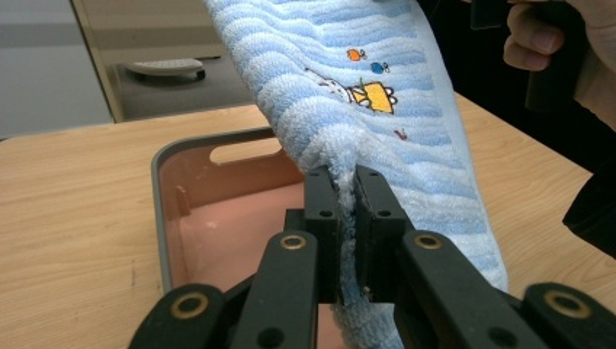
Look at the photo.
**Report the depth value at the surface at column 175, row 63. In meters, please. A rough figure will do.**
About 1.75m.

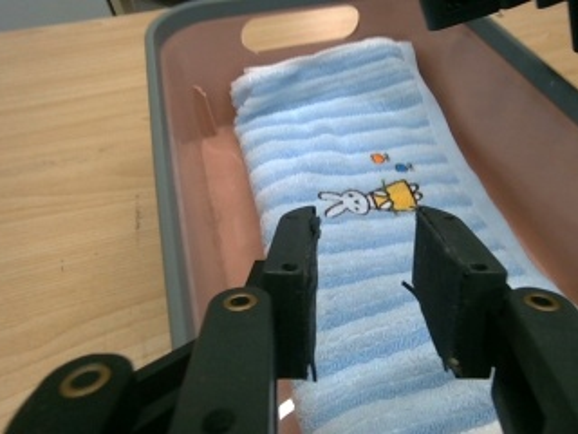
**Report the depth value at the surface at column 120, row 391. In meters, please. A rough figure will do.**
About 0.06m.

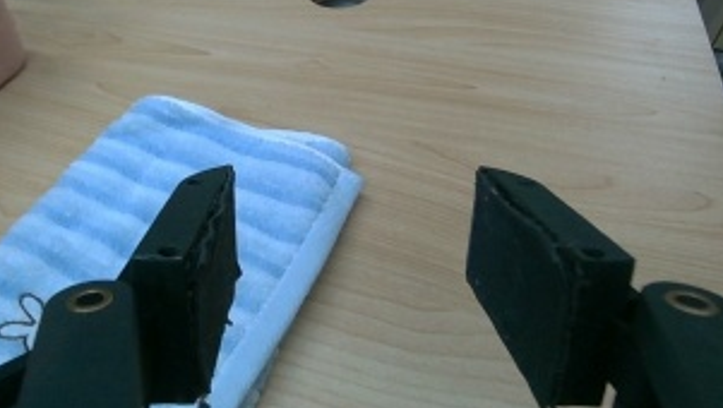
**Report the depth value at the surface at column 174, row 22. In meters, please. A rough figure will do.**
About 0.37m.

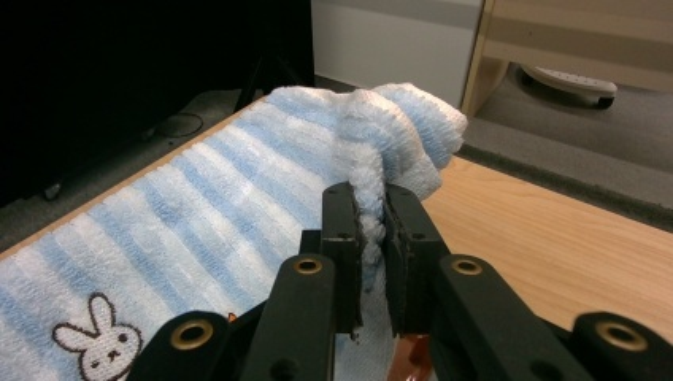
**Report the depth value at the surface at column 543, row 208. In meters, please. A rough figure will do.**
About 0.33m.

